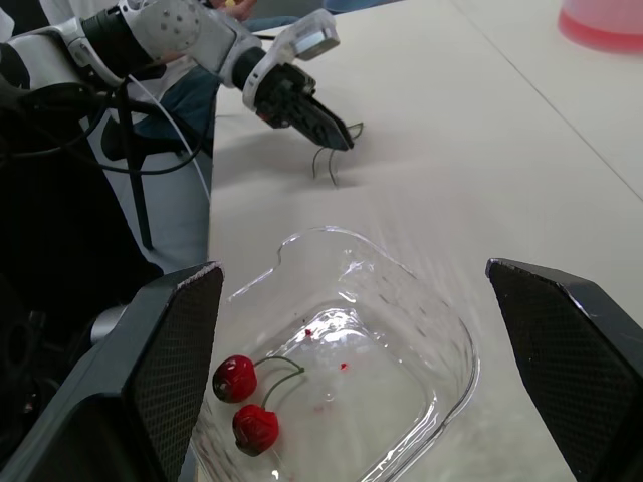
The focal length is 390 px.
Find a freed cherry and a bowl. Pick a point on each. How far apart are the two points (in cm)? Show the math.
Freed cherry: pixel (235, 377), depth ~ 26.7 cm
Bowl: pixel (387, 355), depth ~ 28.6 cm
Offset in the image plane ~ 10.7 cm
Depth offset = 28.6 - 26.7 = 1.9 cm
Total distance = sqrt(offset in the image plane**2 + depth offset**2) = sqrt(10.7**2 + 1.9**2) = 10.9 cm
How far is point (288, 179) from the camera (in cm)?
42.3
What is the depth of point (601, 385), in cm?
6.3
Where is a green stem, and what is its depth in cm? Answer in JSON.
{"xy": [302, 369], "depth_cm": 29.0}
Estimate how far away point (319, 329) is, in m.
0.308
